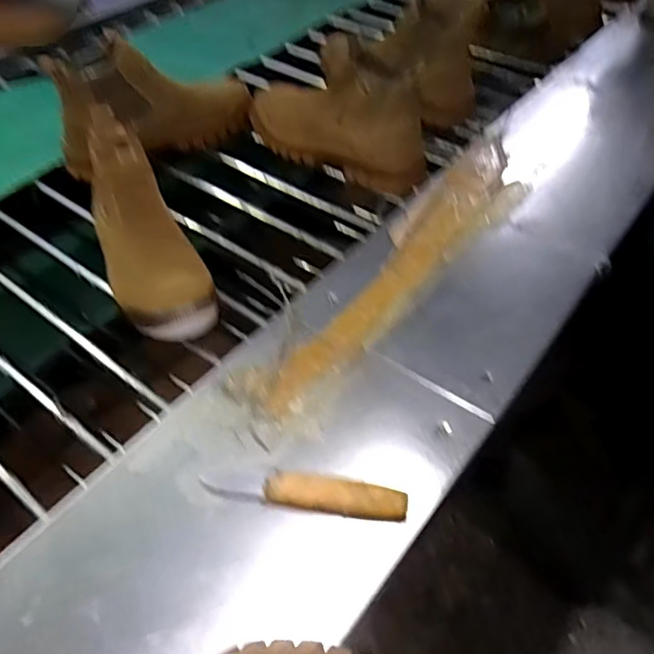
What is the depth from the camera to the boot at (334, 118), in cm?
82.2
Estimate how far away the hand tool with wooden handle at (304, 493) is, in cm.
47.4
